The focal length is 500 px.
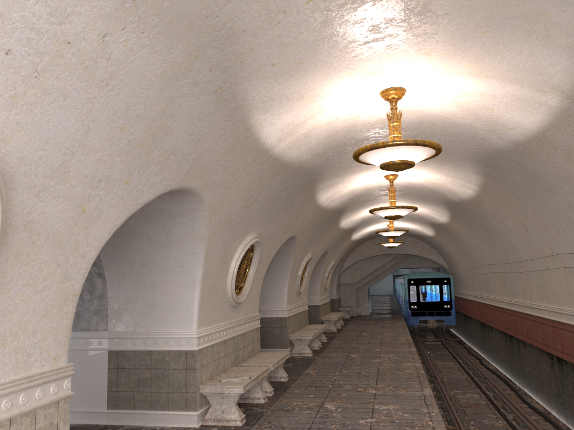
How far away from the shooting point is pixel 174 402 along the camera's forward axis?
6.55 m

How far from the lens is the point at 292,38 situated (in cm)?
418

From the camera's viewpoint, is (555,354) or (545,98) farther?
(555,354)

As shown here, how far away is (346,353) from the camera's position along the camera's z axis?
1258 cm

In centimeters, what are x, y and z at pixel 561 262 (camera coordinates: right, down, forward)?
(468, 82, 847)

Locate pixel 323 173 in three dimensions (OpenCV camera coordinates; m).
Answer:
(0.64, -0.72, 8.74)

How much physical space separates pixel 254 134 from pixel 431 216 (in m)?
11.2

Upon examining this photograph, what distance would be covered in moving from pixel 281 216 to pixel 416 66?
4575 mm

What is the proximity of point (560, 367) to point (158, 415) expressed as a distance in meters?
7.57

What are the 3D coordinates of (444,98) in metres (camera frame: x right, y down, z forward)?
(1.89, -1.40, 5.94)

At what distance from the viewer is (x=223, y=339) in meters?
7.60

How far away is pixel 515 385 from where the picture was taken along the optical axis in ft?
42.5

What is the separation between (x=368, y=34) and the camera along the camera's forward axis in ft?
14.5

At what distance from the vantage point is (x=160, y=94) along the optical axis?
3.81 metres

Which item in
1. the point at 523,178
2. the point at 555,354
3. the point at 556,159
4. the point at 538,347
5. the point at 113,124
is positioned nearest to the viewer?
the point at 113,124

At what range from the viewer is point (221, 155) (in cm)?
539

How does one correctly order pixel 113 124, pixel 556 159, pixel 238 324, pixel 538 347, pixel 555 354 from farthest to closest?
pixel 538 347, pixel 555 354, pixel 238 324, pixel 556 159, pixel 113 124

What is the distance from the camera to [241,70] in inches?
168

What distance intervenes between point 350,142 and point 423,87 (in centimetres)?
203

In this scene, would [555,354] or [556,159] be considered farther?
[555,354]

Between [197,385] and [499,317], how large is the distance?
10574mm

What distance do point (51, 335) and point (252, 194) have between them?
3.74 metres

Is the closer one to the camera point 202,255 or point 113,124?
point 113,124
